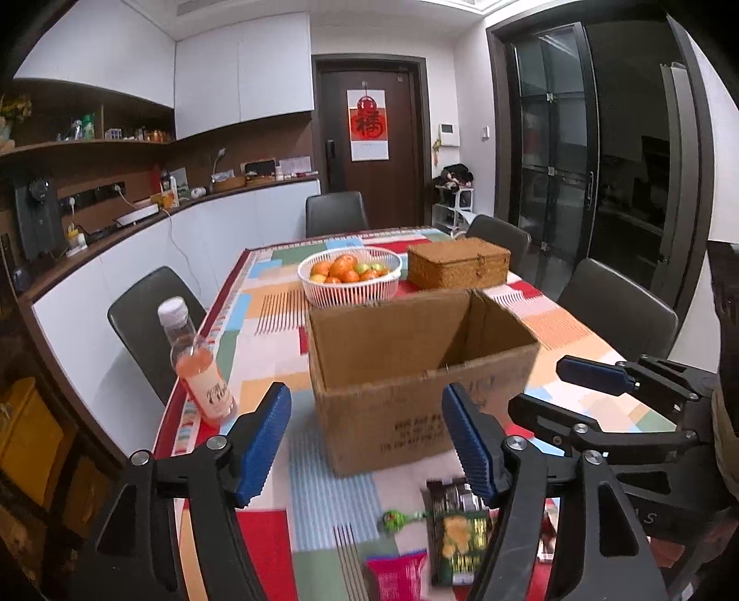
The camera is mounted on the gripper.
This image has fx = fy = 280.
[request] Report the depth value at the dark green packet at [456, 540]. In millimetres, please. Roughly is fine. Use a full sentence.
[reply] Relative to the camera, the dark green packet at [456, 540] sits at a depth of 196 millimetres.
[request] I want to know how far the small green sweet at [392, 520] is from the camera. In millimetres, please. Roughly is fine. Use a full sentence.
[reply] Along the camera's viewing axis, the small green sweet at [392, 520] is 230 millimetres out.
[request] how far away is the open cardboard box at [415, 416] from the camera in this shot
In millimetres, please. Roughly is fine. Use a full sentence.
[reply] The range from the camera to the open cardboard box at [415, 416] is 257 millimetres.
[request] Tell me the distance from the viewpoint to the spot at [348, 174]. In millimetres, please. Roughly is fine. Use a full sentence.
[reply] The estimated depth of the spot at [348, 174] from the camera is 2255 millimetres.
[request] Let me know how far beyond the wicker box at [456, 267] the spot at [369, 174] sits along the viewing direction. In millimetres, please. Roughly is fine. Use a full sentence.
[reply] Seen from the camera, the spot at [369, 174] lies further off than the wicker box at [456, 267] by about 1659 millimetres.
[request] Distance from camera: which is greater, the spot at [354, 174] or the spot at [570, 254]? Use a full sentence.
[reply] Between the spot at [570, 254] and the spot at [354, 174], the one that lies farther from the camera is the spot at [354, 174].
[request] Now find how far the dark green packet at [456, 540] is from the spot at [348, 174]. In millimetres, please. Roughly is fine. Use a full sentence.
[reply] Between the spot at [348, 174] and the dark green packet at [456, 540], the distance is 2514 millimetres.
